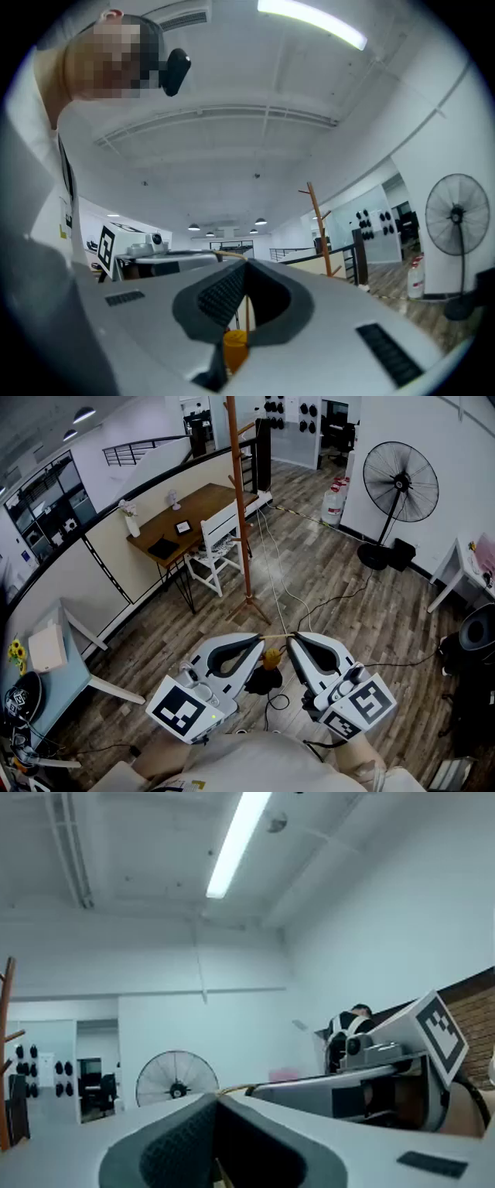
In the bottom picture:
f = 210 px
[request] In terms of depth, which comes first from the camera: pixel (220,849) or pixel (150,909)? Tell me briefly.
[reply] It looks like pixel (220,849) is nearer.
[request] Let me know the depth of pixel (173,1016). I need it in centimetres. Tell me briefly.
[reply] Somewhere near 230 cm.
[request] What's the 3D distance pixel (76,1072) to pixel (179,984), in centimetres? Tell me briefly.
[reply] My estimate is 287 cm.
[request] Tell me the distance from the viewpoint to pixel (248,907). I need it in centimetres. Tell me briefly.
[reply] It's about 293 cm away.
[request] What's the camera depth reading for pixel (199,873), in centimetres? Tell me briefly.
[reply] That's 232 cm.
[request] Can you measure pixel (173,1016) to pixel (150,909), in centimetres? Tell me briefly.
[reply] 150 cm
[request] In three-dimensional space, how far apart are pixel (199,873) and pixel (248,907), in centimetres? Tell me briefly.
[reply] I'd say 88 cm.
